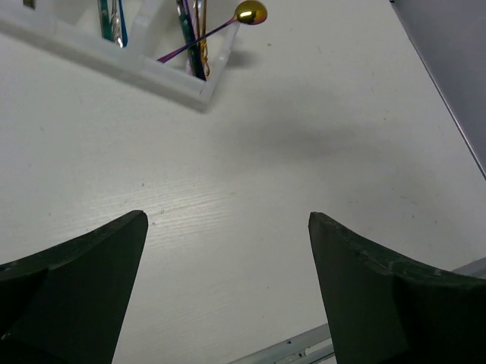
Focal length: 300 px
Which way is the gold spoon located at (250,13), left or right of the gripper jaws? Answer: right
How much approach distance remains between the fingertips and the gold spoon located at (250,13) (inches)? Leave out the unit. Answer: 15.5
